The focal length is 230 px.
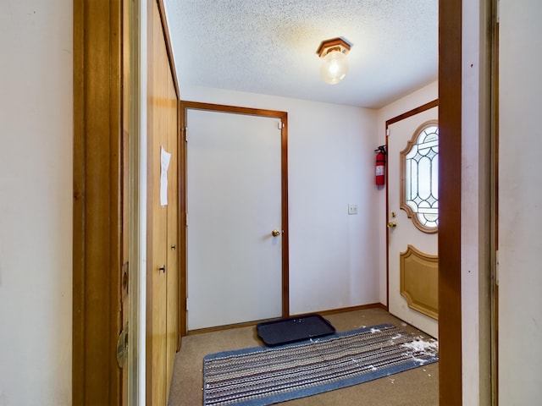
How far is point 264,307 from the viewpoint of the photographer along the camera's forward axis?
2367 mm

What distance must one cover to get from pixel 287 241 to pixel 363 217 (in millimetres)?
1008

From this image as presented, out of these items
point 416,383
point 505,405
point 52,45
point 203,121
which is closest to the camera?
point 52,45

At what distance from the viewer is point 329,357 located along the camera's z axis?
1.84m

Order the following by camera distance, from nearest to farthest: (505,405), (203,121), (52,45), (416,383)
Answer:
(52,45)
(505,405)
(416,383)
(203,121)

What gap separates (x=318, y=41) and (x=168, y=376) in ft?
7.97

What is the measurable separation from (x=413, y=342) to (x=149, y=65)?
274cm

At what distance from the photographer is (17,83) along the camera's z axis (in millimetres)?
395

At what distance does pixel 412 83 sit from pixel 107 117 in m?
2.60

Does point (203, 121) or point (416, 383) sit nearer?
point (416, 383)

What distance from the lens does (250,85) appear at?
2197 mm

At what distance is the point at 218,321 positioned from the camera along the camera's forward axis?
2246 millimetres

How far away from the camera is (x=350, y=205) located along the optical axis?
8.83 ft

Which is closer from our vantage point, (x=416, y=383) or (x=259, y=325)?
(x=416, y=383)

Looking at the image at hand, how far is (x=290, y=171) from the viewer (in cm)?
247

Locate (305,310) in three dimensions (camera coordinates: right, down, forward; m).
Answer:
(0.37, 1.18, 2.49)

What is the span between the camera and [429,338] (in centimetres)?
211

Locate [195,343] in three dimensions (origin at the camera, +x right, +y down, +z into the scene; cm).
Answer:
(-67, 125, 203)

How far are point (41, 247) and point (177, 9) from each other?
4.97 feet

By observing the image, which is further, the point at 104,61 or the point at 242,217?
the point at 242,217

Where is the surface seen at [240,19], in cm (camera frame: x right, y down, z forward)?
(-19, -112, 140)

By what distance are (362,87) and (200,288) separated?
2526 millimetres

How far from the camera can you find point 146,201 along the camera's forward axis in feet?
2.46
